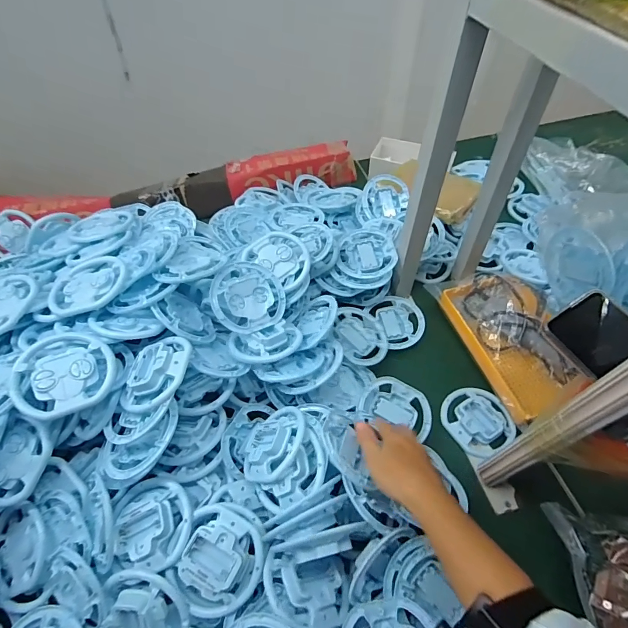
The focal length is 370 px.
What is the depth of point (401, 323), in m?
0.64
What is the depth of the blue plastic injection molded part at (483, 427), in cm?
55.8
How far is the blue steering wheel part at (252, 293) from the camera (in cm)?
52.9
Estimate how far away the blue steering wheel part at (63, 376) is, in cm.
43.5
